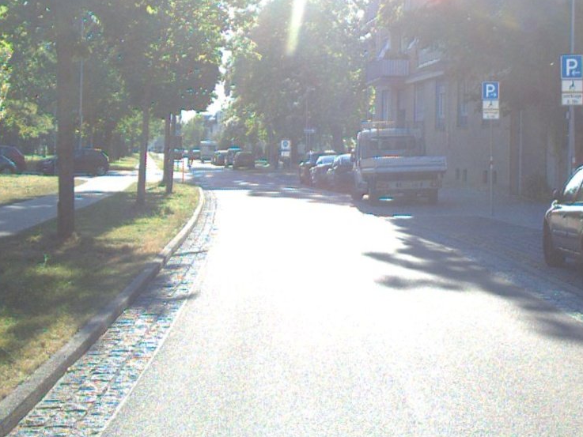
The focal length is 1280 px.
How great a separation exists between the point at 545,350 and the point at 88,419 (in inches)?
162

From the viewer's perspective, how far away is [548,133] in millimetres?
39304

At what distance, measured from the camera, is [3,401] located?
8507 mm

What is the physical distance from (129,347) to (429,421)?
393 centimetres

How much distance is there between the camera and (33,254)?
1797cm

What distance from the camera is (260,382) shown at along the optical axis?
9341 millimetres

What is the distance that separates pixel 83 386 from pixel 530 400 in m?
3.17

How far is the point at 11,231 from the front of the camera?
23428 mm

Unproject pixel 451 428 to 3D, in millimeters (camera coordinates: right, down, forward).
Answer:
(974, 1216, 7816)

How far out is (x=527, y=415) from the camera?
8.29 meters

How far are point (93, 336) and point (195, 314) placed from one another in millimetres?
1988

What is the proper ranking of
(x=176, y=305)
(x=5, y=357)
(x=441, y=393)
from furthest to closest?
(x=176, y=305) > (x=5, y=357) > (x=441, y=393)

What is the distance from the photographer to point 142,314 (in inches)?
516

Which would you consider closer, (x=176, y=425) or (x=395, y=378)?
(x=176, y=425)

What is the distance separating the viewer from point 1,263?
680 inches

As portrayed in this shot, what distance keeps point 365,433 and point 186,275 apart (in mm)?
9304

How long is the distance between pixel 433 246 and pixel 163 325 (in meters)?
9.70

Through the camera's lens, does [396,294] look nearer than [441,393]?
No

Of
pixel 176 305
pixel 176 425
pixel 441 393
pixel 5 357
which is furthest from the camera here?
pixel 176 305

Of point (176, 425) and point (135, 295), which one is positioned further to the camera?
point (135, 295)

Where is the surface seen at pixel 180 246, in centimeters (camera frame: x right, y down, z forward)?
(-173, 42, 2012)

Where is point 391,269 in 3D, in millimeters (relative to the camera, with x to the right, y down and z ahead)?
(1346, 659, 17262)

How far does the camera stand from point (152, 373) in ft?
32.4
